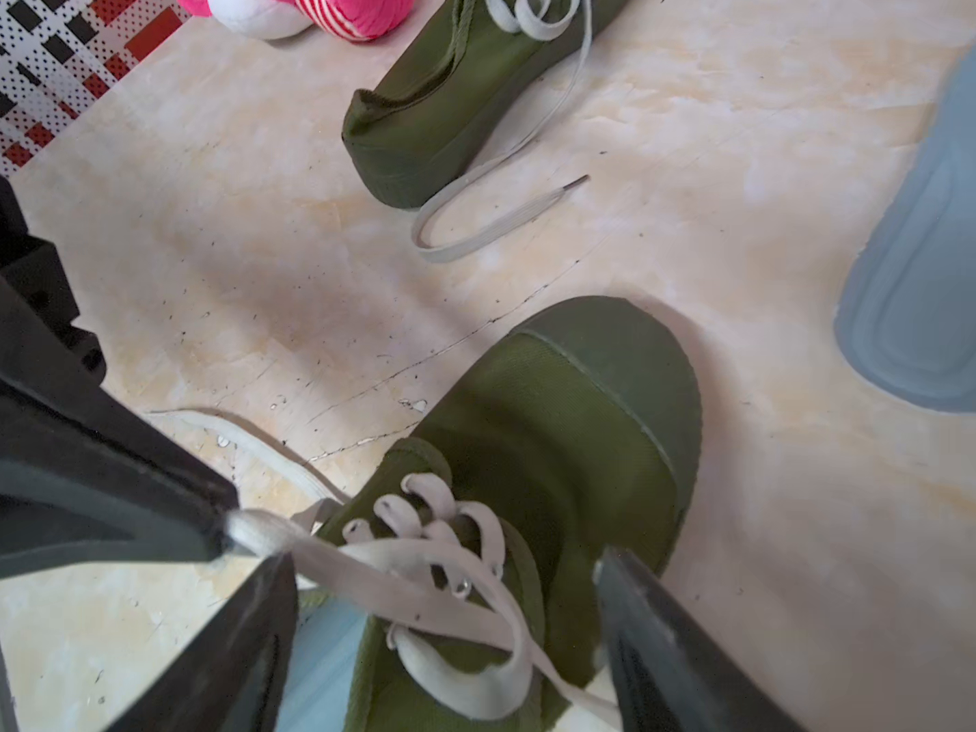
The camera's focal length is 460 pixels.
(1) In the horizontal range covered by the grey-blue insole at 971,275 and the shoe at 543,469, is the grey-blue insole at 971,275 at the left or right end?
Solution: Right
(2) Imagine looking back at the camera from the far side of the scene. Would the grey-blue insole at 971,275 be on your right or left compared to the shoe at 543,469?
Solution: Left
